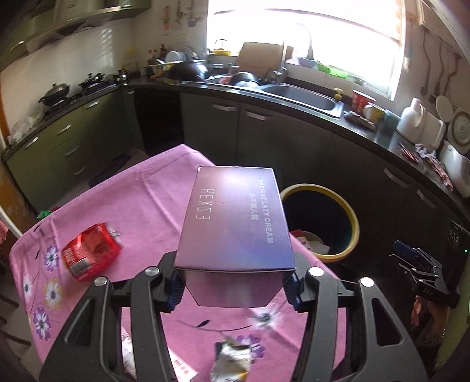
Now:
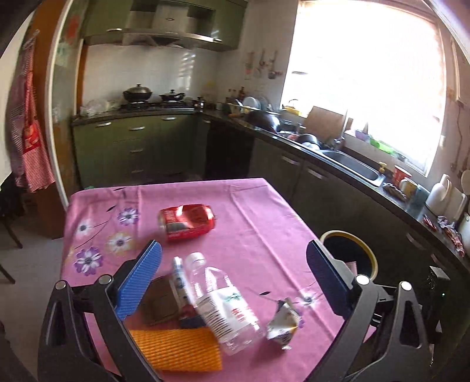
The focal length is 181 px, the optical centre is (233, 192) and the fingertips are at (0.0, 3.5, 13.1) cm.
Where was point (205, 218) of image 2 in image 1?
[104, 242]
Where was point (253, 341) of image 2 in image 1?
out of view
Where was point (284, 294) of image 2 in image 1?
[230, 318]
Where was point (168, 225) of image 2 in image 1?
[71, 269]
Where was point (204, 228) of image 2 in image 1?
[107, 256]
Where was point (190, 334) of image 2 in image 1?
out of view
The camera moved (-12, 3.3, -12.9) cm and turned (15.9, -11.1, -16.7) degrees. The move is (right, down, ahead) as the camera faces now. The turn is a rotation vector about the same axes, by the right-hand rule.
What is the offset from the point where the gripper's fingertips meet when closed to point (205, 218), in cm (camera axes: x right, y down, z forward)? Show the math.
In image 1: (104, 242)
Lens distortion: too large to triangulate
Estimated depth ≈ 35.9 cm
Right of the camera = (x - centre x) · depth / focal length = (205 - 233) · 35.9 / 181 = -5.6 cm
Down from the camera = (y - centre y) · depth / focal length = (218 - 192) · 35.9 / 181 = 5.2 cm
Offset = (right, down, depth) - fingertips = (-5.6, 5.2, 35.9) - (0.0, 3.5, 13.1) = (-5.6, 1.7, 22.8) cm
Between the fingers? no
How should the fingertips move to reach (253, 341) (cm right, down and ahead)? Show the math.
In image 1: out of view, so can't triangulate
Estimated depth ≈ 19.5 cm
Right of the camera ≈ 3.0 cm
Down from the camera ≈ 21.6 cm
Offset = (right, down, depth) - fingertips = (3.0, 21.6, 19.5) - (0.0, 3.5, 13.1) = (3.0, 18.1, 6.4) cm
Between the fingers? no
